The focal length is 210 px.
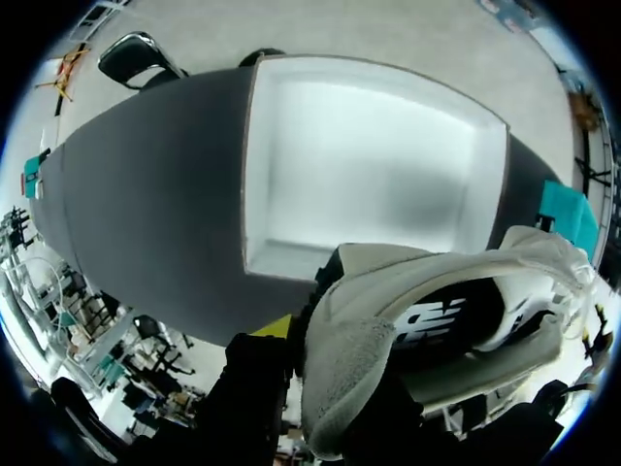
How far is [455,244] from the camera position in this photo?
33.5cm

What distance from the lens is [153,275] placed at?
0.439 metres

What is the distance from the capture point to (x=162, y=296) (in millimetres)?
467

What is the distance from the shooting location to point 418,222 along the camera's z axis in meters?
0.335

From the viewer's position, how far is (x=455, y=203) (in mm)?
314

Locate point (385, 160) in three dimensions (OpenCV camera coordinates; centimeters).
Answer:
(12.2, -12.6, 30.1)

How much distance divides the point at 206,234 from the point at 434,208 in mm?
442

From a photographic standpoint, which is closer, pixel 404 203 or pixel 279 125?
pixel 279 125

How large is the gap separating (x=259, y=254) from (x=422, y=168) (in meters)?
0.309

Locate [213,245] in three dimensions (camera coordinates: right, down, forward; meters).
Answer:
(-0.197, 0.014, 0.385)

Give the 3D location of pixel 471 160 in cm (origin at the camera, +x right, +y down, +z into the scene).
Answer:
(30.0, -14.5, 27.6)

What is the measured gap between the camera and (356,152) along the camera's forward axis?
0.301 m

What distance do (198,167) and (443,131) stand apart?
0.451 meters

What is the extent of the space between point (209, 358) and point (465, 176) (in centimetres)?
253.9

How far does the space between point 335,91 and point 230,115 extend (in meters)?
0.181

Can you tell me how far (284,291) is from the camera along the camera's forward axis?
1.350ft

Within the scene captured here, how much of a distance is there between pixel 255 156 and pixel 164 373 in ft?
9.443

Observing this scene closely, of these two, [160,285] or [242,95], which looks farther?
[160,285]

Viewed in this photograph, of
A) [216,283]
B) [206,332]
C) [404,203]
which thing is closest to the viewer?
[404,203]

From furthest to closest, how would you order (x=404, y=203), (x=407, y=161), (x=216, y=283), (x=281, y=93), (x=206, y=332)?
(x=206, y=332) > (x=216, y=283) > (x=404, y=203) > (x=407, y=161) > (x=281, y=93)

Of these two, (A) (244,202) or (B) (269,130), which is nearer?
(A) (244,202)

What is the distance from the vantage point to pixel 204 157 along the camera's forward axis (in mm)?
320

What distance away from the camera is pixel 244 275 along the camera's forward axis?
0.405 m
